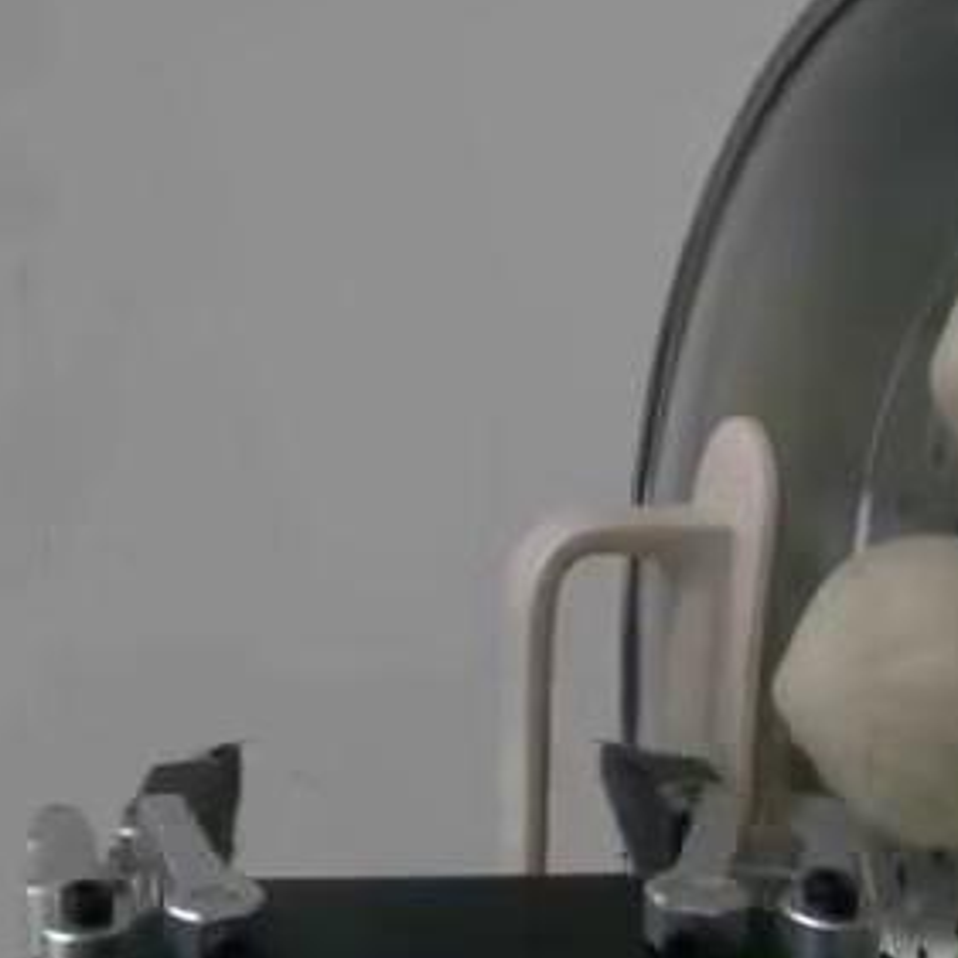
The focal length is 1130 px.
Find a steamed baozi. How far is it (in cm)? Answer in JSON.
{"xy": [918, 669], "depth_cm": 26.0}
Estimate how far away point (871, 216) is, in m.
0.283
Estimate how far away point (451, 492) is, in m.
0.522
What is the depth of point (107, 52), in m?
0.496
